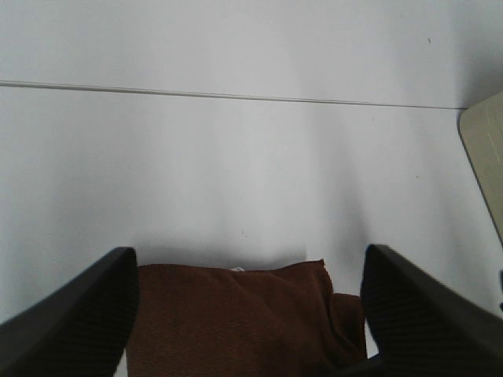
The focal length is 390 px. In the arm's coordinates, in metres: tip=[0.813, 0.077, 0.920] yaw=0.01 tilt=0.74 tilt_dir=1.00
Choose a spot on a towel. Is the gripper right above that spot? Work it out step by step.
Towel: at (236, 313)
Spot straight below the gripper: (126, 268)
Offset right in the image ≈ 0.066 m
Offset up in the image ≈ -0.029 m
Image right, in the arm's axes = (cos(yaw), sin(yaw)) = (cos(0.01), sin(0.01)) = (1.000, 0.010)
Image up, in the arm's axes = (-sin(yaw), cos(yaw)) = (-0.010, 1.000)
Move = offset right × image right + offset up × image up = 0.066 × (1.000, 0.010) + (-0.029) × (-0.010, 1.000) = (0.066, -0.028) m
New position = tip + move = (0.813, 0.077) + (0.066, -0.028) = (0.879, 0.049) m
Distance to move = √(0.066² + (-0.028)²) = 0.072 m
Lined up (within 0.02 m)? 0.072 ≥ 0.02, so no
